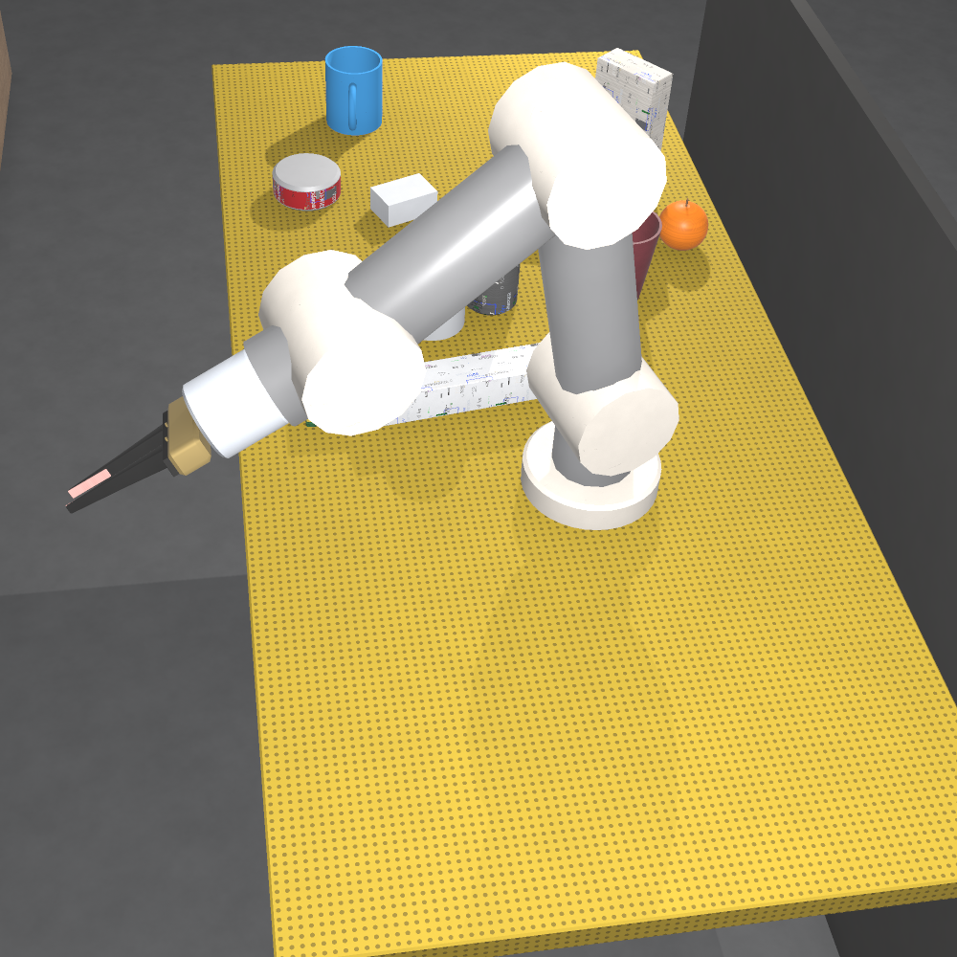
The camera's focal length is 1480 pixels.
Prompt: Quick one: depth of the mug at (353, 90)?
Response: about 1.90 meters

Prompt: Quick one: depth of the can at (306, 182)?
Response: about 1.82 meters

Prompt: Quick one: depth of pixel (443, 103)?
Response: about 2.04 meters

